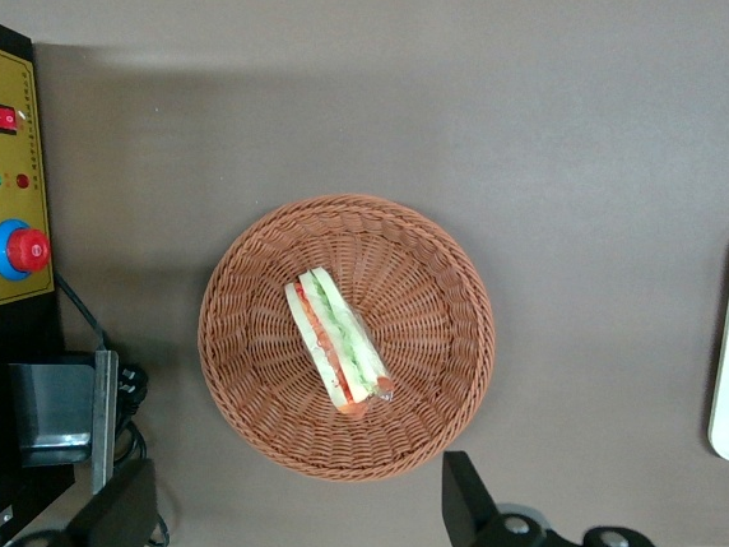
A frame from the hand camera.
1. Find the basket and give the pixel. Answer "none" if you can't see it.
[432, 399]
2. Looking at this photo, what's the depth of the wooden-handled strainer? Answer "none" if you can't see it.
none
3. So how far away from us is the surface at [687, 531] in this picture?
It's 554 mm away.
4. Give me the depth of the surface at [36, 233].
Approximately 499 mm.
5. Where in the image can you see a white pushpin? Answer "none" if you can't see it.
none
